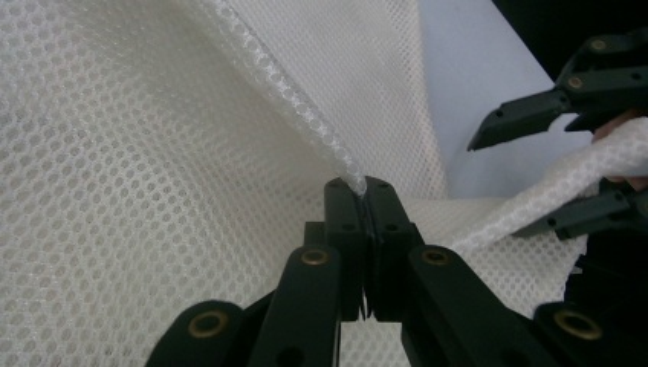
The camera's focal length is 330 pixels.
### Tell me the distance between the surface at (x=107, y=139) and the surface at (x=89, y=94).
1.8 cm

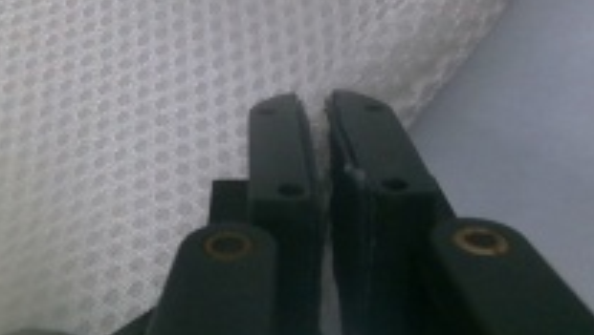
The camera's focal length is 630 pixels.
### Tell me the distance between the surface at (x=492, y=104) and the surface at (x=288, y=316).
7.5 cm

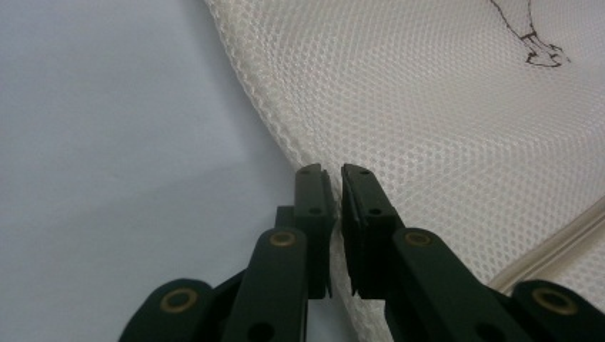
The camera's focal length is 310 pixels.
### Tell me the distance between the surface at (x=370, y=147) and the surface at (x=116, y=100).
11.4 cm

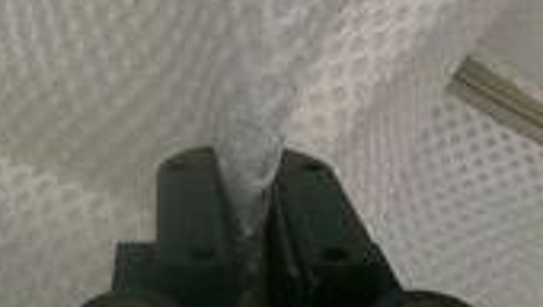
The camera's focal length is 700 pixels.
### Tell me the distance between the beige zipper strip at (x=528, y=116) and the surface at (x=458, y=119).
2.0 cm

